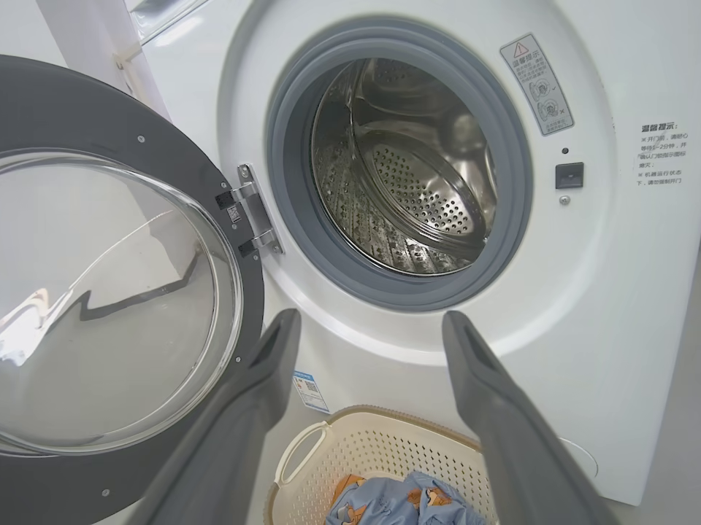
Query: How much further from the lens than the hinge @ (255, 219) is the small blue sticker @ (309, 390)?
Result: About 170 millimeters.
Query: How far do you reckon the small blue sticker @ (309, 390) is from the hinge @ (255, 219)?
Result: About 354 millimeters.
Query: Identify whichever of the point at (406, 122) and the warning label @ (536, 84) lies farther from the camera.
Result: The point at (406, 122).
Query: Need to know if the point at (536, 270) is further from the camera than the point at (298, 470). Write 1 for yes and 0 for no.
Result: 0
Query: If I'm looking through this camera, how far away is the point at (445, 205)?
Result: About 686 millimeters.
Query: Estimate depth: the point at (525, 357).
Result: About 390 millimeters.
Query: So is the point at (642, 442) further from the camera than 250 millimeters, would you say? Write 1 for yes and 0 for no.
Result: 1
